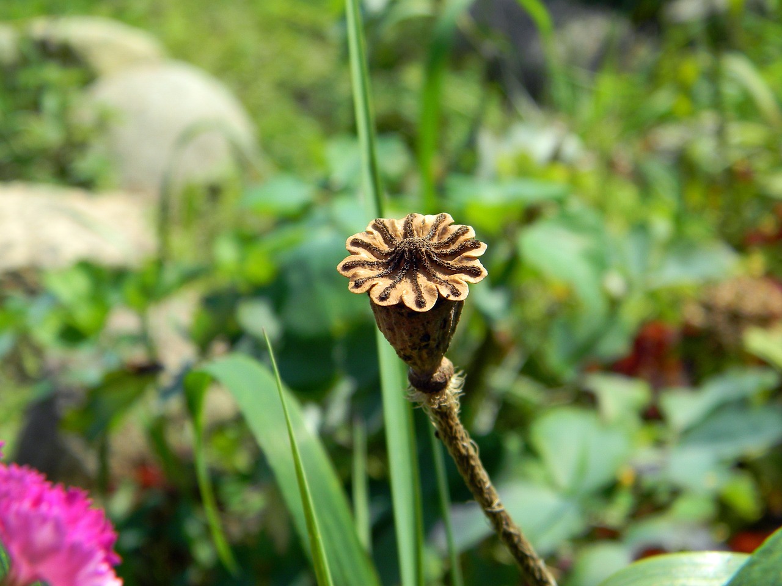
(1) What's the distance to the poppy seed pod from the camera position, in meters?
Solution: 0.133 meters
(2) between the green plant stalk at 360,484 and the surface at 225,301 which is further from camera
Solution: the surface at 225,301
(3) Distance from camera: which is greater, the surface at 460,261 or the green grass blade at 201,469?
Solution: the green grass blade at 201,469
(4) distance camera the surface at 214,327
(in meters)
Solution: 0.276 meters
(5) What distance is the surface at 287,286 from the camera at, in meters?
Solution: 0.257 meters
